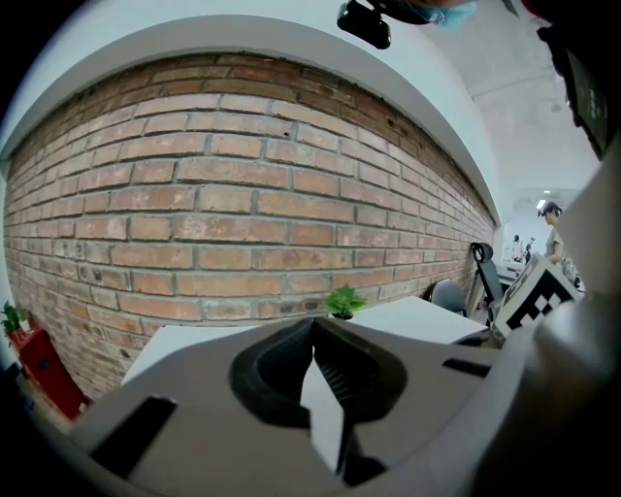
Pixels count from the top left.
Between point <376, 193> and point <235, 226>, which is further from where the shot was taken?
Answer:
I'd go with point <376, 193>.
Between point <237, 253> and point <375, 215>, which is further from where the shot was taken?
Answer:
I'd go with point <375, 215>.
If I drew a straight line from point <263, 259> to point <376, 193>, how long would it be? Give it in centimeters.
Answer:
34.1 cm or so.
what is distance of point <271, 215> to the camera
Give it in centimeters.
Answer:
It's about 28.8 cm away.
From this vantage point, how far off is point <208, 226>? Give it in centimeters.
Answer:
It's roughly 24.7 cm from the lens.
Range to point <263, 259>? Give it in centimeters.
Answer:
Estimated at 29.2 cm.
